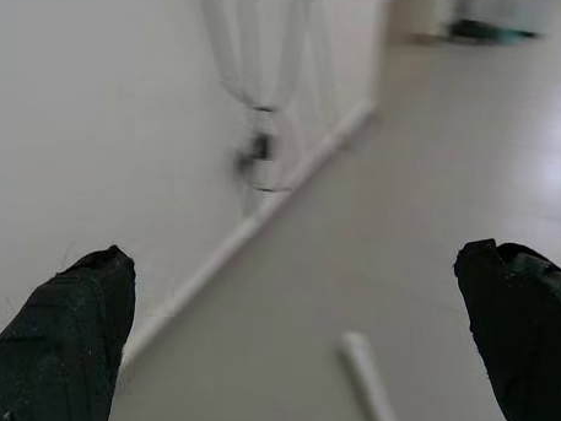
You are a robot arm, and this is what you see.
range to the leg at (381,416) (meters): 0.872
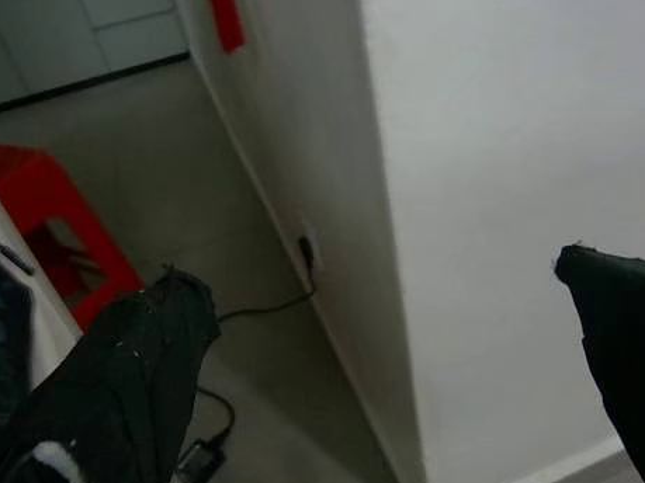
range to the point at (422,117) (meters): 0.399
